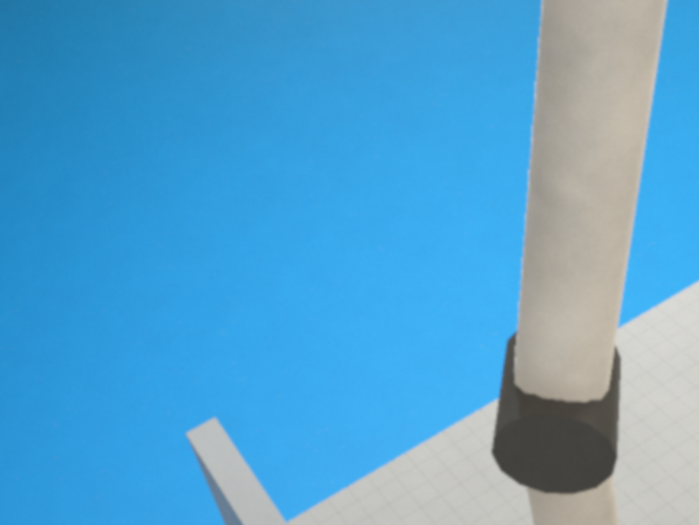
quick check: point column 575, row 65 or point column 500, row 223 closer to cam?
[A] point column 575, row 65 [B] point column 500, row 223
A
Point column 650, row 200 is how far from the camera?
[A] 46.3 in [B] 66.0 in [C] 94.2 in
C
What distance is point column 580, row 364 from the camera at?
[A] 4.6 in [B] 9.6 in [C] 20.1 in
C
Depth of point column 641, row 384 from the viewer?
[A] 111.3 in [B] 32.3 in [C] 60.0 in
B
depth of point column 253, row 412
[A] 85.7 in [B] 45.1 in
A
